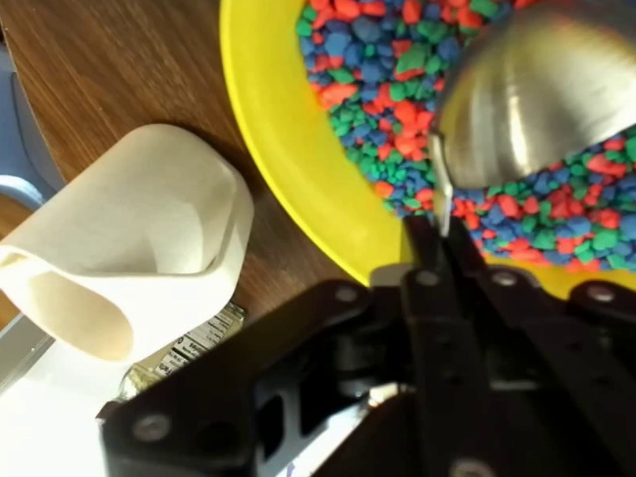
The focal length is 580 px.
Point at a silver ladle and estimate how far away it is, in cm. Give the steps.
Location: (561, 85)
Edges: (497, 20), (575, 154)
Apparent span = sqrt((575 - 497)**2 + (154 - 20)**2) = 155 px
True span ~ 3.5 cm
Depth = focal length * true span / apparent span = 580 * 3.5 / 155 = 13.1 cm
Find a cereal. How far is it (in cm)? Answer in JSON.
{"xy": [371, 58], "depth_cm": 18.2}
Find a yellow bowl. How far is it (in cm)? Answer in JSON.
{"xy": [276, 114], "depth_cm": 19.1}
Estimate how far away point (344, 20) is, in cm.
17.7
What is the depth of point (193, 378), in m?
0.095
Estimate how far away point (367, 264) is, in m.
0.211
